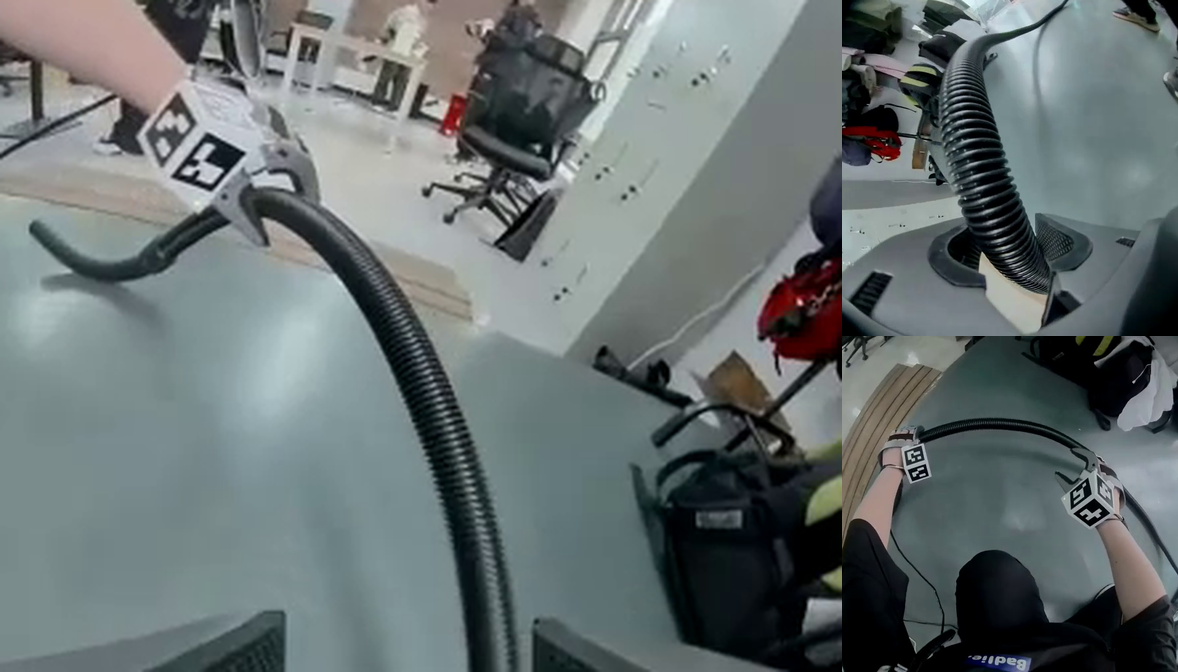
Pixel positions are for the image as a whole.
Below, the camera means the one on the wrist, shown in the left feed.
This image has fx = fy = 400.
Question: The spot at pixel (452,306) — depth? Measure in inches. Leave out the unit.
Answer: 44.1

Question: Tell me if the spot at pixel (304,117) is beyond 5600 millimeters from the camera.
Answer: no

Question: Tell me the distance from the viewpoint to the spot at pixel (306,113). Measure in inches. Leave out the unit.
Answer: 144.0

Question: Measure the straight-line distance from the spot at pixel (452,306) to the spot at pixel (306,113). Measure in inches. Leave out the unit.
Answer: 136.4

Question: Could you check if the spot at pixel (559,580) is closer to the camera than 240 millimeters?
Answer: no

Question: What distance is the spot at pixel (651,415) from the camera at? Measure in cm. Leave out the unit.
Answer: 88.8

